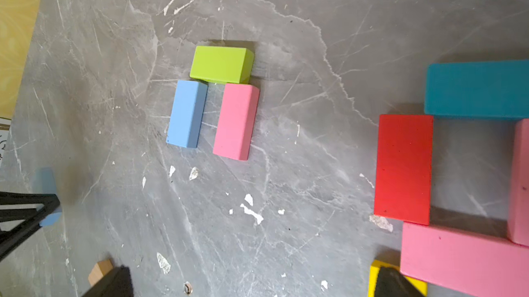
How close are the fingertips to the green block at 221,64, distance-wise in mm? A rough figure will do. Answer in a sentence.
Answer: It measures 186 mm.
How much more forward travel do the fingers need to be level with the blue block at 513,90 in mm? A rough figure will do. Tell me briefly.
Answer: 77 mm forward.
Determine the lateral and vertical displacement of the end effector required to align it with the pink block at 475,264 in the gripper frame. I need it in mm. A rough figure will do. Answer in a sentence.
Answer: Go 118 mm right and 38 mm down.
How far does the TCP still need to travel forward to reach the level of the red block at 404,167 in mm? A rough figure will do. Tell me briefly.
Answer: 77 mm from the fingertips.
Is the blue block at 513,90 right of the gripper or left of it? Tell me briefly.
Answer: From what I can see, right.
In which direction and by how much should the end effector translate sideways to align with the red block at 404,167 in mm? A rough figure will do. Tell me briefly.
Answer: Looks like 93 mm right.
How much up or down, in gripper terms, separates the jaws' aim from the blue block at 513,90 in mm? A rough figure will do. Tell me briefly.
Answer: 38 mm up.
